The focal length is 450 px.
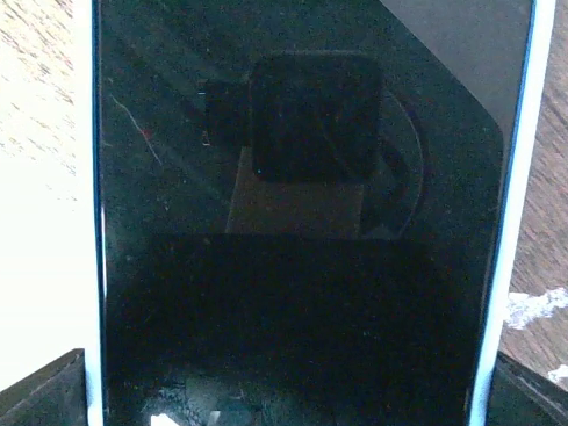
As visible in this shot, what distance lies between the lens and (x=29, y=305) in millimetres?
87

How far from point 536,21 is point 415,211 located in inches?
1.43

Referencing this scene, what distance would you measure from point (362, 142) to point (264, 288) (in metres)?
0.031

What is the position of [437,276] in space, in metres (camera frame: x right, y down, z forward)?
(0.027, 0.011, 0.080)

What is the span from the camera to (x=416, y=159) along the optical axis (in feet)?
0.253

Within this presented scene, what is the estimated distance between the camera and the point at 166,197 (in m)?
0.078

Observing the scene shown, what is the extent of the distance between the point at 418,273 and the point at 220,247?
35 mm

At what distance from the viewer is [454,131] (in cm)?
7.6

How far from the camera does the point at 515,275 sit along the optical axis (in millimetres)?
86

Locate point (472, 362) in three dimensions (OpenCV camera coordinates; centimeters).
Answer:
(3.4, 2.7, 8.2)

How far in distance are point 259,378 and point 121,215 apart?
38mm

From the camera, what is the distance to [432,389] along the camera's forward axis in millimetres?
83

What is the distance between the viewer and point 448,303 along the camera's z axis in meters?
0.081

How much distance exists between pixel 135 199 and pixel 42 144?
0.021 m

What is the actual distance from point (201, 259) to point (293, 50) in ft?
0.127

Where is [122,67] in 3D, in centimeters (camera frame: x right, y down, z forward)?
(-2.7, -2.4, 7.4)

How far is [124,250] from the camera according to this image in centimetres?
7.9

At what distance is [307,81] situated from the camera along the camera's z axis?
0.075 metres
